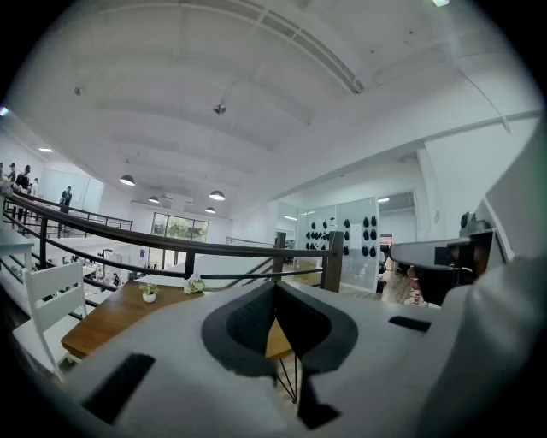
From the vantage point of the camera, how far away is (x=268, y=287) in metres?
0.09

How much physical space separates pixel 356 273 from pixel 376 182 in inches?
96.13

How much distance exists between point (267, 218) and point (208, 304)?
373.6 centimetres

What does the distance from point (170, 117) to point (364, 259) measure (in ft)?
19.53

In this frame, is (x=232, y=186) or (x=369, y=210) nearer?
(x=369, y=210)

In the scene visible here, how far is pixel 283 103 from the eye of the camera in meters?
2.00

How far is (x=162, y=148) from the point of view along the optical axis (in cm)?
294.5

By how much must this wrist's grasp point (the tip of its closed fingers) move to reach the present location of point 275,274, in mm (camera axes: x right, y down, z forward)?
(16, 450, 976)

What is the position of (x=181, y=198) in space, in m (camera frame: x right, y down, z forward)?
(-4.155, -0.857, 5.109)

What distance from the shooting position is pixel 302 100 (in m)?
1.96

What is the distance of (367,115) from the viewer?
1323 mm

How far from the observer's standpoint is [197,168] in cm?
402.6

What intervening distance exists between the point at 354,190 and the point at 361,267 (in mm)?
2123

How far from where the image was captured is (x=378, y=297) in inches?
81.94

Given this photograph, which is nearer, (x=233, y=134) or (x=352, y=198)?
(x=233, y=134)

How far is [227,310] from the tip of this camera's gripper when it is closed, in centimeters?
5.9

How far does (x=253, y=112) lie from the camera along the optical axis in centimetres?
233.8

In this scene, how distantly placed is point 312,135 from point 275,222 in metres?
2.54

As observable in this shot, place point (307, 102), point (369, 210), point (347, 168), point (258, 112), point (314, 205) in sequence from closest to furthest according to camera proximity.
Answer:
point (347, 168) < point (307, 102) < point (258, 112) < point (369, 210) < point (314, 205)

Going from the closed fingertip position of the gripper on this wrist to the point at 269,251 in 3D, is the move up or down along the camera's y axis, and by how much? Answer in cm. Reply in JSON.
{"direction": "down", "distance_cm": 23.2}

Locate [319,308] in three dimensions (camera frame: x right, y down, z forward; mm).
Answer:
(26, 52, 62)

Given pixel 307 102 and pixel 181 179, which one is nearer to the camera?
pixel 307 102

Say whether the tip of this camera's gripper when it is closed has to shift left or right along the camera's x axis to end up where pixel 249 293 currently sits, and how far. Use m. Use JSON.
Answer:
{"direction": "left", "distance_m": 0.024}

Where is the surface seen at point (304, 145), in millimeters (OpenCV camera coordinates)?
(654, -1497, 2397)

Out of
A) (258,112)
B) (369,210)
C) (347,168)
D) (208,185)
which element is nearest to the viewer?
(347,168)

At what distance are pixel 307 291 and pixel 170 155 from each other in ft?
16.66

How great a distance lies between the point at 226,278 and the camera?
0.86 m
